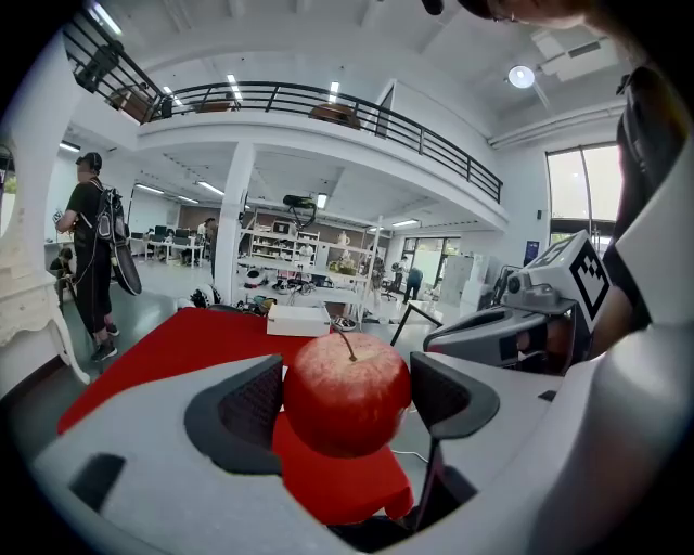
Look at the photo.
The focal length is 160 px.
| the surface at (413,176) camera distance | 2.24 m |
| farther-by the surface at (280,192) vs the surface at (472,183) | 1.80 m |
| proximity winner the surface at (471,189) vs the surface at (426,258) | the surface at (471,189) |
